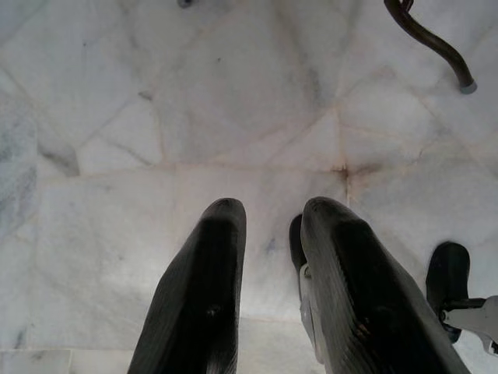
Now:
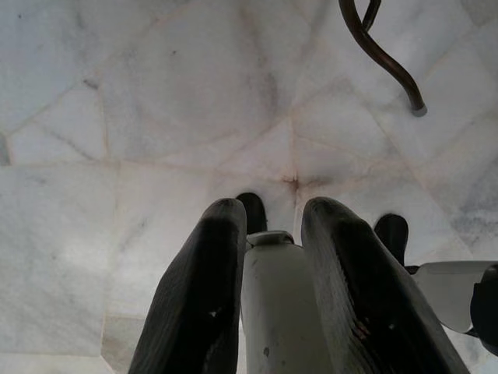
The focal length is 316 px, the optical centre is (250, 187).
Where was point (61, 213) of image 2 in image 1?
[125, 216]
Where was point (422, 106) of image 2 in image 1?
[471, 82]
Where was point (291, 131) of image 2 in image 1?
[336, 121]
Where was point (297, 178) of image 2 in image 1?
[346, 167]
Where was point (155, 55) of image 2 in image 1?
[201, 64]
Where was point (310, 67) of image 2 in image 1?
[349, 58]
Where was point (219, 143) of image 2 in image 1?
[266, 139]
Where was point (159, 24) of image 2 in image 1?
[204, 35]
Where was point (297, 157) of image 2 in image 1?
[345, 146]
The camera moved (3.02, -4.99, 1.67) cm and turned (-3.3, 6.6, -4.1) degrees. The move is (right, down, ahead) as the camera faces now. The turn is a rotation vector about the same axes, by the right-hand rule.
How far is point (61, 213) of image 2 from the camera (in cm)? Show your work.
Same point in image 1: (125, 216)
Lens distortion: small
With the camera's turn undone = (125, 216) rotated by (3.3, -6.6, 4.1) degrees = (80, 188)
Shift in y = 188 - 213 = -25 px
Pixels from centre = 188 - 187 = 1 px
Depth = (focal length × move down - pixels from centre × move ahead) / shift = (316 × (-4.99) - 1 × 1.67) / (-25) = (-1576.84 - 1.67) / (-25) = -1578.51 / (-25) = 63.1 cm
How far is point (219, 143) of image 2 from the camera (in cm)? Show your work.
Same point in image 1: (266, 139)
Lens distortion: small
With the camera's turn undone = (266, 139) rotated by (3.3, -6.6, 4.1) degrees = (234, 120)
Shift in y = 120 - 143 = -23 px
Pixels from centre = 120 - 187 = -67 px
Depth = (focal length × move down - pixels from centre × move ahead) / shift = (316 × (-4.99) - (-67) × 1.67) / (-23) = (-1576.84 - (-111.89)) / (-23) = -1464.95 / (-23) = 63.7 cm
